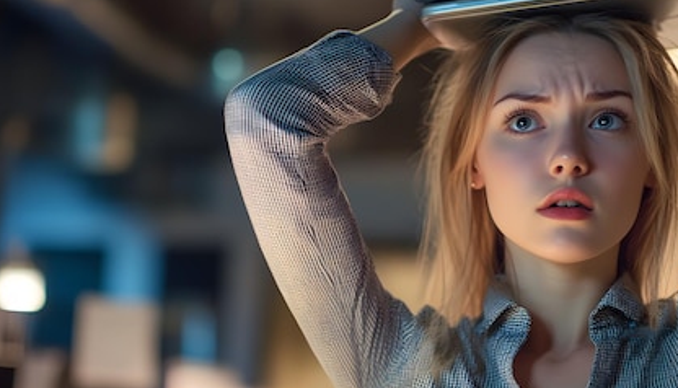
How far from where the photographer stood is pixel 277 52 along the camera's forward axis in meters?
3.88

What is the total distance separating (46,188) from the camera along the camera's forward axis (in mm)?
3983

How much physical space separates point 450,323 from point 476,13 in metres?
0.31

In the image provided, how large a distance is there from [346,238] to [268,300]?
2.82 meters

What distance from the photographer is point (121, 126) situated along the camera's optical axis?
3.97 metres

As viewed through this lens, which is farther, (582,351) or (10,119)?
(10,119)

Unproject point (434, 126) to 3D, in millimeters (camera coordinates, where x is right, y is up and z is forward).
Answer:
(101, 71, 1300)

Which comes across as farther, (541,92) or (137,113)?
(137,113)

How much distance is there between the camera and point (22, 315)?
3.78 metres

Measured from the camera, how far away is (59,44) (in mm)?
3926

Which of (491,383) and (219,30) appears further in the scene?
(219,30)

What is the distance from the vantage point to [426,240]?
4.39 feet

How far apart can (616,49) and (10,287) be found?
2977mm

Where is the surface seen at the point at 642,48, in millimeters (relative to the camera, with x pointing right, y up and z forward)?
(287, 138, 1153)

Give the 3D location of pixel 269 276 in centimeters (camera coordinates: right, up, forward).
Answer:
(-22, -26, 394)

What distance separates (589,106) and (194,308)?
286cm

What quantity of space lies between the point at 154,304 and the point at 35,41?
35.8 inches

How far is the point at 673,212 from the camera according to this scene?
1.21 metres

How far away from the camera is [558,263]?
116 cm

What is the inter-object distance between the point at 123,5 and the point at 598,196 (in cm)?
290

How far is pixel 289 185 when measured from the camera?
3.66 feet
